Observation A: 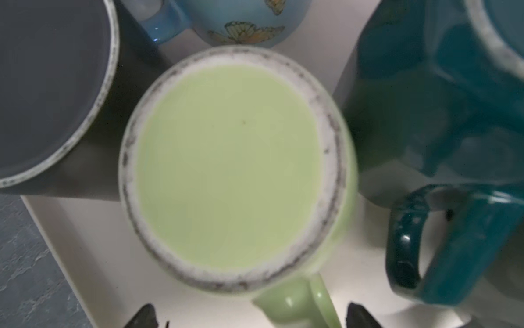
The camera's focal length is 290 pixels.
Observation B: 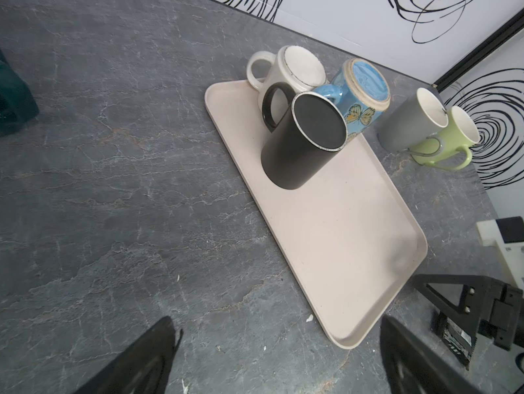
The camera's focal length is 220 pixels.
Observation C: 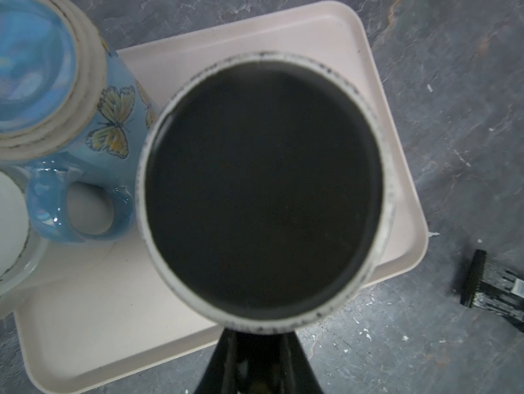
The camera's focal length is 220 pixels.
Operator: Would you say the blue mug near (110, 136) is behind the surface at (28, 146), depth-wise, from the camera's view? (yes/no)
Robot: yes
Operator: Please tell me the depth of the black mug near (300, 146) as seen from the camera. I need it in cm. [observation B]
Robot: 24.8cm
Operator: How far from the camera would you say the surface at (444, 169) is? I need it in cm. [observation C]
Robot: 24.2cm
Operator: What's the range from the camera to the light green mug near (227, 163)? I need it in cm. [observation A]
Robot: 7.3cm
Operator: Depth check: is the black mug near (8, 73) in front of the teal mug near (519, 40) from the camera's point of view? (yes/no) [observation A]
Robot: no
